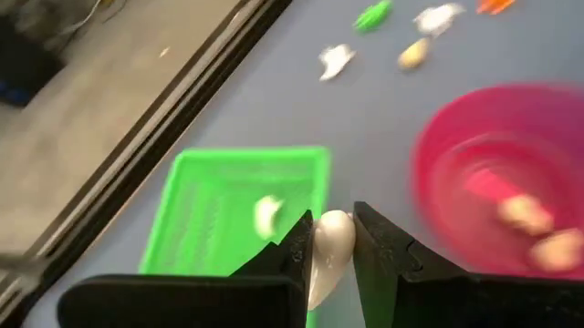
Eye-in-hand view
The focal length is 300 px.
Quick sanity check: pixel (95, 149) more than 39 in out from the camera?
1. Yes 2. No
1
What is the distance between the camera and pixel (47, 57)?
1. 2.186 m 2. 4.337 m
1
